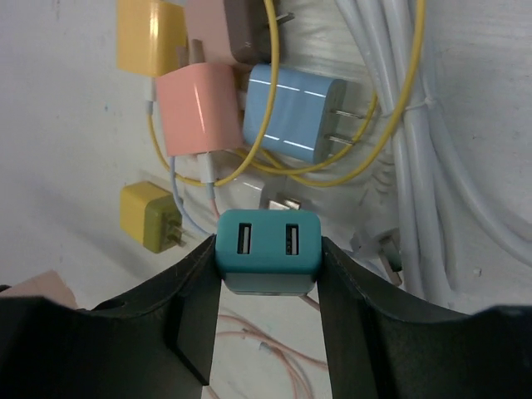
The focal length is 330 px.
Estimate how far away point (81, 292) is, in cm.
38.5
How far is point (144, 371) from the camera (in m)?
0.06
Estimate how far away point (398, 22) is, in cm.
11.3
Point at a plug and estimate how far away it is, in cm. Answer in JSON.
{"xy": [268, 249], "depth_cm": 12.5}
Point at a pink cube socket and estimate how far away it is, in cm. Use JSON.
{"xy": [196, 95], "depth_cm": 14.9}
